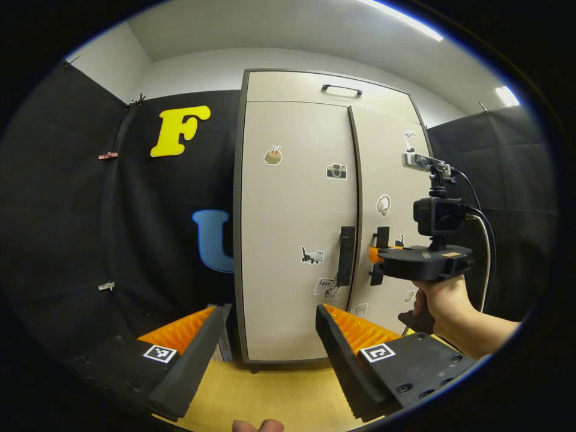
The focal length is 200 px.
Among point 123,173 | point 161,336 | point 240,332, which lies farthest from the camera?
point 123,173

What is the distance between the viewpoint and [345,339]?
0.287 feet

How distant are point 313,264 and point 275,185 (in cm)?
20.8

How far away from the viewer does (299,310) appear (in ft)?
1.332

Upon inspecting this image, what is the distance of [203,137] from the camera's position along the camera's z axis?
730mm

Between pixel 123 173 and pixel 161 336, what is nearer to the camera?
pixel 161 336

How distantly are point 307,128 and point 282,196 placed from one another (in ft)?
0.627

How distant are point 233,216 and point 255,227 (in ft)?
0.172

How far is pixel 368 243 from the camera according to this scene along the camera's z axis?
0.411 m

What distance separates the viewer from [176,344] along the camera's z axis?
7.2cm

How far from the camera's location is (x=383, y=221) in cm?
41.4

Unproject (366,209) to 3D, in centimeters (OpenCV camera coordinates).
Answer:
(17.8, -1.8, 40.9)

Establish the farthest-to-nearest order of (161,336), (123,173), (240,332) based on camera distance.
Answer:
(123,173)
(240,332)
(161,336)

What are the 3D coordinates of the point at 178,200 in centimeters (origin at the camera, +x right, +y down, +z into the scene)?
(-46.4, -7.6, 72.0)

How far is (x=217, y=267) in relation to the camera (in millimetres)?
756

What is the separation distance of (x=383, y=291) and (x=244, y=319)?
0.361 meters

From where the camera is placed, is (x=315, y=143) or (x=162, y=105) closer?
(x=315, y=143)

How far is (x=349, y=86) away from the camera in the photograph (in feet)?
1.334

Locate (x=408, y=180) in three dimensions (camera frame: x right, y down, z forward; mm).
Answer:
(313, -102, 418)

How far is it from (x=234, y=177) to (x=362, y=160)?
0.291 metres

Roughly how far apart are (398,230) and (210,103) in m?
0.967

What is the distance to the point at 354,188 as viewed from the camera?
407mm

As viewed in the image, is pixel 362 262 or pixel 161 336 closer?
pixel 161 336
